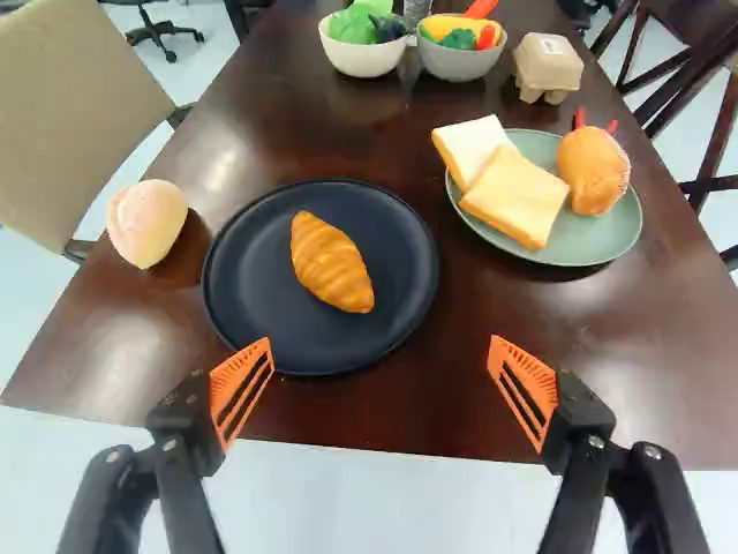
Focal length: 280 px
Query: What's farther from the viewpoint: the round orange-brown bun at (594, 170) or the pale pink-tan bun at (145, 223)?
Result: the round orange-brown bun
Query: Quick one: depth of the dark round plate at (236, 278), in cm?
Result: 30.2 cm
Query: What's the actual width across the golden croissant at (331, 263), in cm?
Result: 6.8 cm
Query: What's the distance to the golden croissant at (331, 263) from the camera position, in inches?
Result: 10.6 in
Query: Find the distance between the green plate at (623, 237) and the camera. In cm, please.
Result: 33.5 cm
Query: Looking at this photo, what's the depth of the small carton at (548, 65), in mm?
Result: 452 mm
